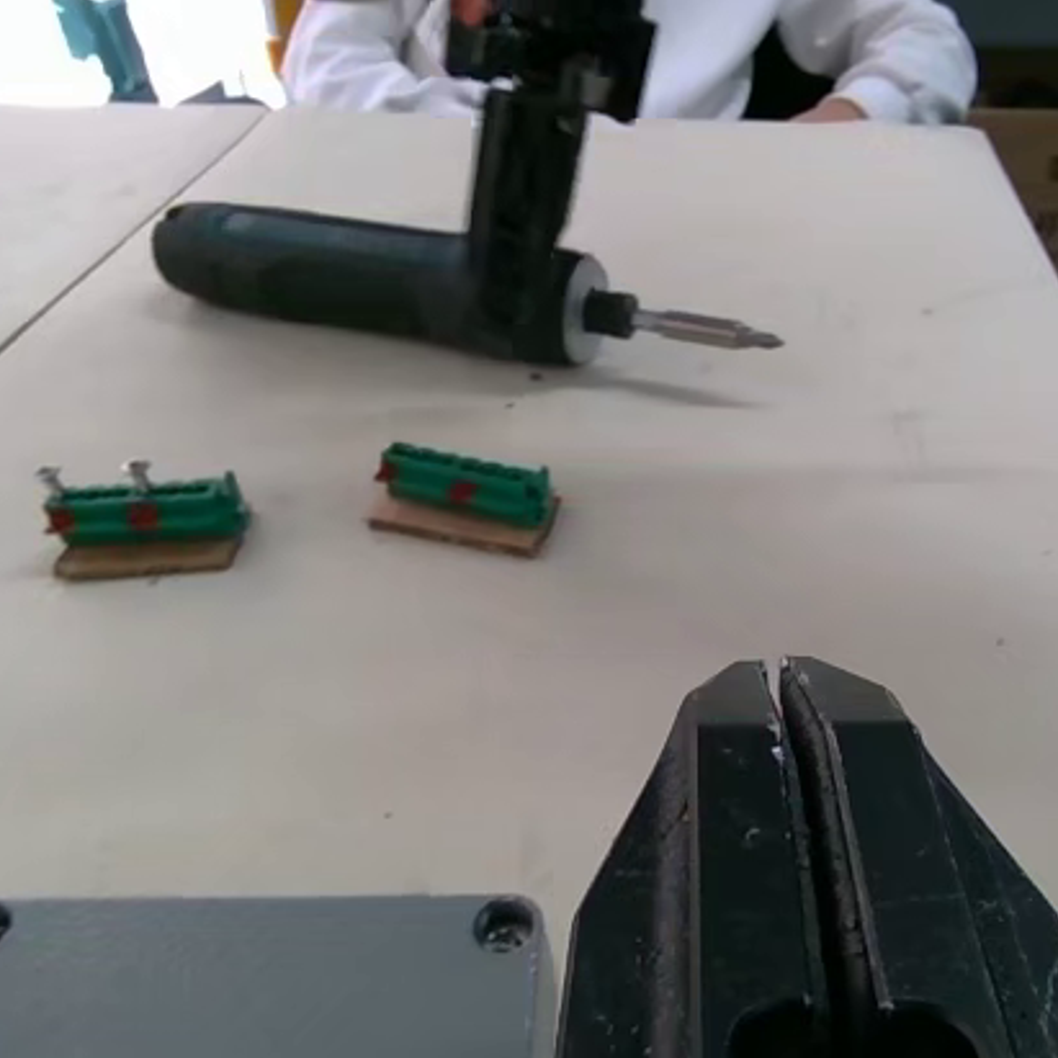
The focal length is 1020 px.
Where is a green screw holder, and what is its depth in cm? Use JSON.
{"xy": [490, 490], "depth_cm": 27.0}
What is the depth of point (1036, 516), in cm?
28.8
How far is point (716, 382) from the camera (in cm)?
33.7
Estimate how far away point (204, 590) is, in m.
0.258
